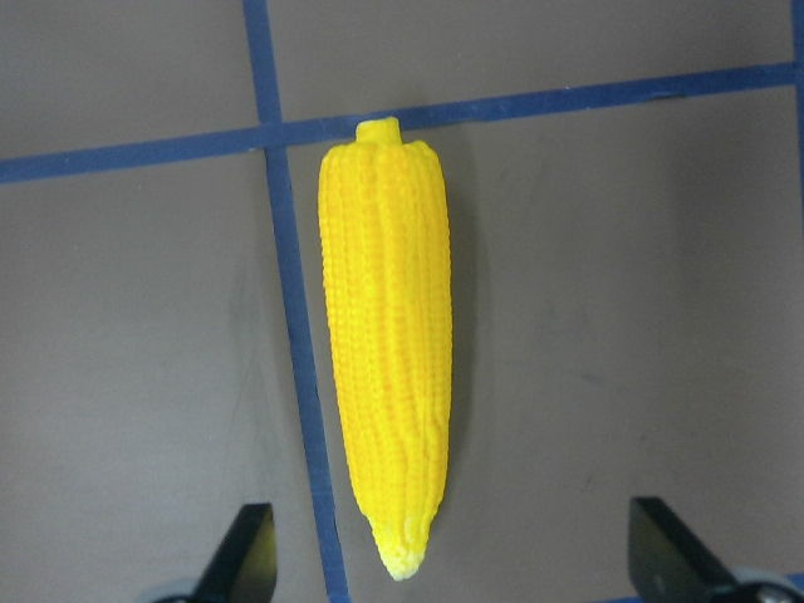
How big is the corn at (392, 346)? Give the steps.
Actual size ≈ 18.4 cm
Endpoints: (375, 120), (411, 574)
Size in the image = sqrt((411 - 375)^2 + (574 - 120)^2) = 455 px
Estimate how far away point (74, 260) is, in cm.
25.2
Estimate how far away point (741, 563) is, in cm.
27.7
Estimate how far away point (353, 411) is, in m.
0.226
